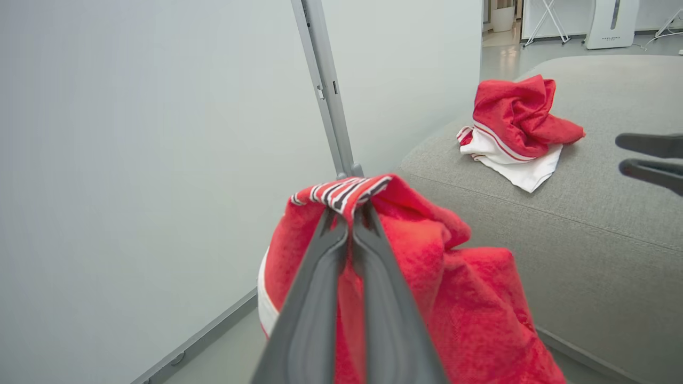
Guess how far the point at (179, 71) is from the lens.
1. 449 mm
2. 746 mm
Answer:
1
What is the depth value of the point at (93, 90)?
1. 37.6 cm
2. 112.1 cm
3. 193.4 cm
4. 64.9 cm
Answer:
1
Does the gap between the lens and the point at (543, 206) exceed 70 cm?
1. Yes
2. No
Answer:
2
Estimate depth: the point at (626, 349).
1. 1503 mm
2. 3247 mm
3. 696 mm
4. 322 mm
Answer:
4
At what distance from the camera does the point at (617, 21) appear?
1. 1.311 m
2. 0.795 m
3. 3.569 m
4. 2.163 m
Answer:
4
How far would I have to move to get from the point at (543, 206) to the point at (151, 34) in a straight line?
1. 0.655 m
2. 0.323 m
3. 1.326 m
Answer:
1
